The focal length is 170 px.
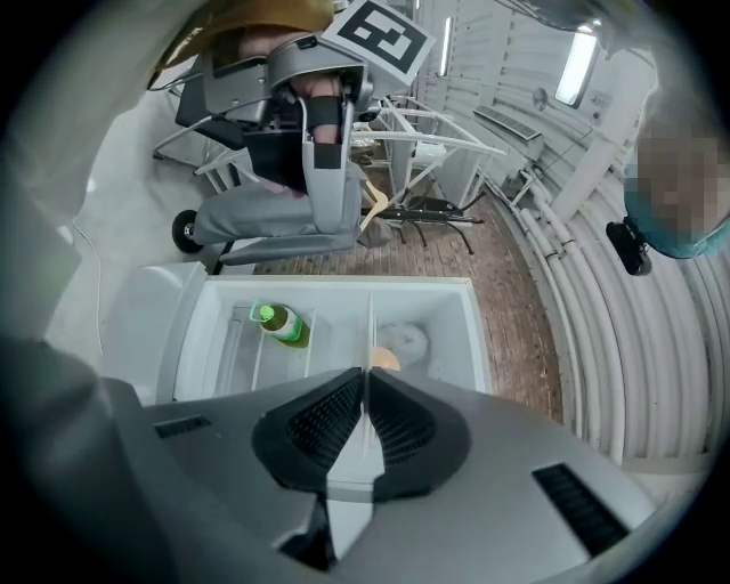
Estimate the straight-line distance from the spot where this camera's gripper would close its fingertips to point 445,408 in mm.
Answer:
66

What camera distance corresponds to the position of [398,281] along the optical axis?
442 mm

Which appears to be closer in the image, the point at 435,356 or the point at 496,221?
the point at 435,356

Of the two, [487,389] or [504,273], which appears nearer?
[487,389]

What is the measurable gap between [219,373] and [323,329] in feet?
1.53

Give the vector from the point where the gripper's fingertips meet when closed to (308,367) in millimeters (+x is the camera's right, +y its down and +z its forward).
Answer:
(-168, 182, 375)

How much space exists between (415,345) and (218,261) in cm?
144.1

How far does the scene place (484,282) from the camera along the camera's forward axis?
107.0cm

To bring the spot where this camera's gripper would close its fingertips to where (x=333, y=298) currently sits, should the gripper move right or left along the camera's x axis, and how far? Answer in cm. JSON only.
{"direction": "left", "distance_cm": 8.8}

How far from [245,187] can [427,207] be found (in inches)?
36.11

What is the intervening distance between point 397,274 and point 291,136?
3.349 ft

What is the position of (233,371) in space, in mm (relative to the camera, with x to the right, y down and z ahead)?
(-436, 266, 453)

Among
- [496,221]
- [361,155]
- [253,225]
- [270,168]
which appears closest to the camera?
[270,168]

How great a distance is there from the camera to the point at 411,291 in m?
0.44

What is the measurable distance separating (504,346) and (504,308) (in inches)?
10.22

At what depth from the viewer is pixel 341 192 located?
120mm

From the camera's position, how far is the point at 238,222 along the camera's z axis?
0.67m

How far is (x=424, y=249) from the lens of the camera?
1.19 m

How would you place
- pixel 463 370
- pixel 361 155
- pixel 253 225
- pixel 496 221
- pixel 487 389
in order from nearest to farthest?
1. pixel 487 389
2. pixel 463 370
3. pixel 253 225
4. pixel 361 155
5. pixel 496 221

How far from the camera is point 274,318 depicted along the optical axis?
471 mm

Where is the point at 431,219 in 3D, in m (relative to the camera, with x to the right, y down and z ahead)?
(0.296, -0.320, 0.723)

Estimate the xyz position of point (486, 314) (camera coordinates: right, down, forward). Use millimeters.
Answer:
(767, 154, 969)

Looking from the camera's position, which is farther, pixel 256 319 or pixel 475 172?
pixel 475 172

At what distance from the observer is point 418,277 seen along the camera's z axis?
1.468ft

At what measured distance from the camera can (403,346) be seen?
60.2 cm

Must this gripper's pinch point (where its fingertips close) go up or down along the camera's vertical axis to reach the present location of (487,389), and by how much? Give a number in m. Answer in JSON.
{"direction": "down", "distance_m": 0.171}

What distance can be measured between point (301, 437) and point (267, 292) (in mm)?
496
